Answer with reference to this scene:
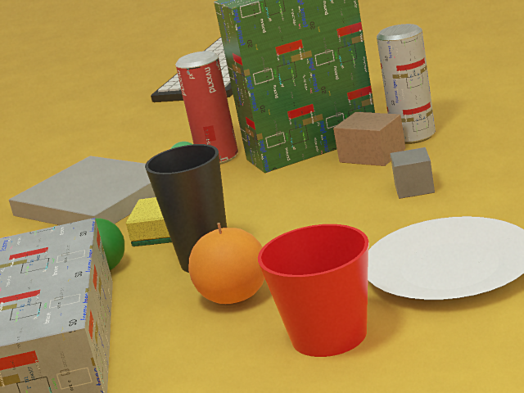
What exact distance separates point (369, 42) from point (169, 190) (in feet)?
2.506

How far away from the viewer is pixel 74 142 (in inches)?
59.04

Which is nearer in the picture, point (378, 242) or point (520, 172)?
point (378, 242)

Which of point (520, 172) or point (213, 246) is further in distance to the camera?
point (520, 172)

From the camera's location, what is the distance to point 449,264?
0.959 m

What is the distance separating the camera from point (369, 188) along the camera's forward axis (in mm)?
1157

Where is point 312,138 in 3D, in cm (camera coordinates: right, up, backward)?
(6.0, 6.9, -126.4)

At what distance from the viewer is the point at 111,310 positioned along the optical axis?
1.007 metres

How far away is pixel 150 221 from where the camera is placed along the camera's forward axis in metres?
1.116

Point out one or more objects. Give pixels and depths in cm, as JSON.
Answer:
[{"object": "plate", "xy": [448, 258], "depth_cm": 96.9}, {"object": "box", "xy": [86, 192], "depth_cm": 124.2}]

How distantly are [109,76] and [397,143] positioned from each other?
2.347 ft

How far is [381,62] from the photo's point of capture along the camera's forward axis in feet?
4.030

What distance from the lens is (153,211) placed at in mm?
1132

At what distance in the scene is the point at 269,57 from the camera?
3.975 ft

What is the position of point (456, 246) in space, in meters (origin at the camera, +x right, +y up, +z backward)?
(0.182, -0.047, -0.987)

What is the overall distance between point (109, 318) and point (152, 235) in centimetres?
16.2

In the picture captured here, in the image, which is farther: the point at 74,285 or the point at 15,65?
the point at 15,65

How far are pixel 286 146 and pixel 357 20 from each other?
170mm
